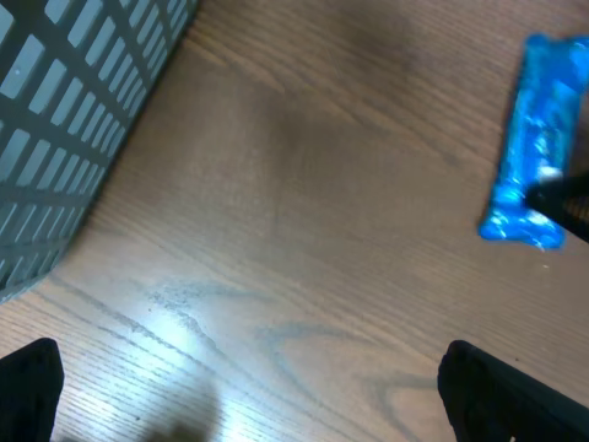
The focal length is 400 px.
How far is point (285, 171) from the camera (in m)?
0.376
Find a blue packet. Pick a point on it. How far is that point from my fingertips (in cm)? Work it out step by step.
Where the fingertips would meet: pixel (244, 363), depth ≈ 9.5 cm
Blue packet: pixel (560, 60), depth ≈ 36.4 cm
Forward = object depth − fingertip depth = 36.4 − 9.5 = 26.9 cm
Right of the fingertips ≈ 28.9 cm
Down from the fingertips ≈ -18.3 cm
Total distance = √(forward² + right² + down²) = √(26.9² + 28.9² + (-18.3)²) = 43.5 cm
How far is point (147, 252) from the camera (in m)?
0.373
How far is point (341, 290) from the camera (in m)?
0.373
